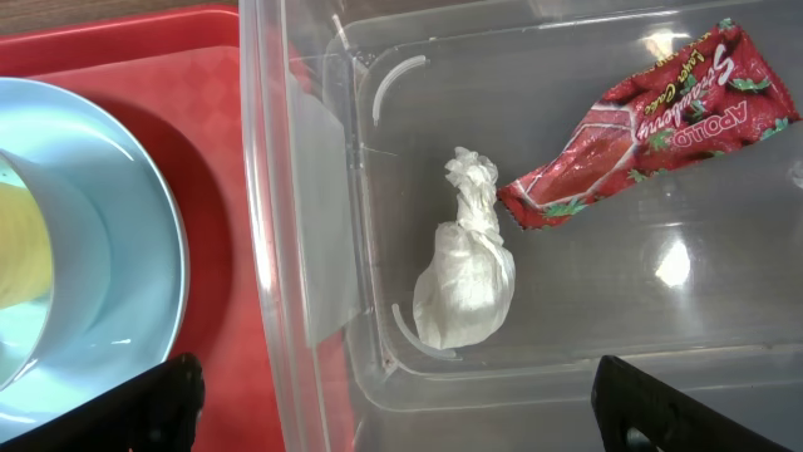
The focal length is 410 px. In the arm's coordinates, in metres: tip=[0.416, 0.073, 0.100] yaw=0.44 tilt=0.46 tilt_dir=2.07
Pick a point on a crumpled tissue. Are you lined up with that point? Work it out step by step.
Crumpled tissue: pixel (464, 283)
Where the gripper would land: (405, 302)
Gap right in the picture ≈ 0.024 m
Gap up in the picture ≈ 0.014 m
Picture right, in the arm's axes = (cos(yaw), sin(yaw)) = (cos(0.44), sin(0.44)) = (0.905, 0.426)
Picture up, in the arm's axes = (-sin(yaw), cos(yaw)) = (-0.426, 0.905)
Move = gap right × picture right + gap up × picture up = 0.024 × (0.905, 0.426) + 0.014 × (-0.426, 0.905) = (0.016, 0.023) m
Goal = tip + move = (0.416, 0.073) + (0.016, 0.023) = (0.432, 0.096) m
Distance to move = √(0.016² + 0.023²) = 0.028 m
Lined up (within 0.02 m)? 0.028 ≥ 0.02, so no
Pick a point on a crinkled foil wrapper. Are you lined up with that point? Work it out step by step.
Crinkled foil wrapper: pixel (640, 119)
Where the gripper would land: (405, 302)
Gap right in the picture ≈ 0.107 m
Gap up in the picture ≈ 0.086 m
Picture right, in the arm's axes = (cos(yaw), sin(yaw)) = (cos(0.44), sin(0.44)) = (0.905, 0.426)
Picture up, in the arm's axes = (-sin(yaw), cos(yaw)) = (-0.426, 0.905)
Move = gap right × picture right + gap up × picture up = 0.107 × (0.905, 0.426) + 0.086 × (-0.426, 0.905) = (0.060, 0.123) m
Goal = tip + move = (0.416, 0.073) + (0.060, 0.123) = (0.476, 0.196) m
Distance to move = √(0.060² + 0.123²) = 0.137 m
Lined up (within 0.02 m)? 0.137 ≥ 0.02, so no
